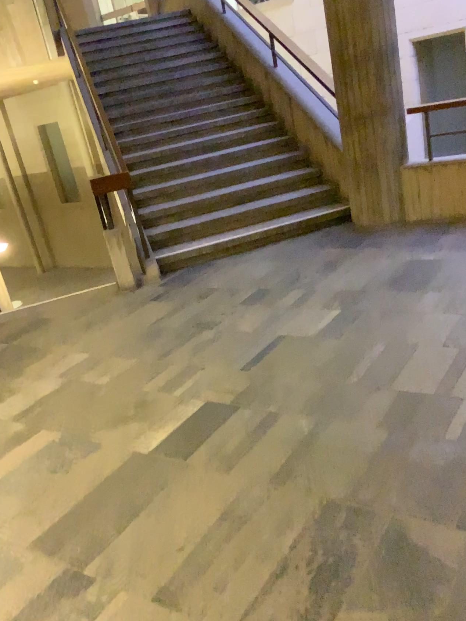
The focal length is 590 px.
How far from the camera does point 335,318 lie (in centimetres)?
348

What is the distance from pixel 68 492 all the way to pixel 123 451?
301 millimetres

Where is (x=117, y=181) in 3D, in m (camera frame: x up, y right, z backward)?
(1.09, -0.97, -4.94)

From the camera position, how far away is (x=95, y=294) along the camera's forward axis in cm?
493

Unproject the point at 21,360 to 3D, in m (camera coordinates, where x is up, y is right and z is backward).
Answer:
(-0.33, -1.41, -3.92)

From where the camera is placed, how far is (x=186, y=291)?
4516 millimetres

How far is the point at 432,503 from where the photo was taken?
1908mm

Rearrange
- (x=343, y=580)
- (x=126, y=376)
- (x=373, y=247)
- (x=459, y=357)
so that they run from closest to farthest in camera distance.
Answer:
(x=343, y=580) < (x=459, y=357) < (x=126, y=376) < (x=373, y=247)

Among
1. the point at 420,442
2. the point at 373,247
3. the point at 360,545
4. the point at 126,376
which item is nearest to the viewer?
the point at 360,545

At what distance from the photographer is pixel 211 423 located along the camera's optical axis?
266cm

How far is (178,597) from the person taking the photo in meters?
1.76

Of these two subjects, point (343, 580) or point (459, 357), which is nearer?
point (343, 580)

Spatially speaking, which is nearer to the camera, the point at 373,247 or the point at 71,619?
the point at 71,619

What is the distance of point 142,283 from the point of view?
16.1 feet

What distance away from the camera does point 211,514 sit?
2.09 metres

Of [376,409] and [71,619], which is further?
[376,409]

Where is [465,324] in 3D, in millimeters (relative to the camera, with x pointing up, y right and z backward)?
(-74, 1224, -3065)

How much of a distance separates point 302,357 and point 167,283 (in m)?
1.99

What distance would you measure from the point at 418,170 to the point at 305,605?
13.4 ft

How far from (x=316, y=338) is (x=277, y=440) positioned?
0.97m

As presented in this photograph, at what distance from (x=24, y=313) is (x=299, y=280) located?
7.43 feet

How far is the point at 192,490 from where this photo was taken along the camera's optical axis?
2239mm

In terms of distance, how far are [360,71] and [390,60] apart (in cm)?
26
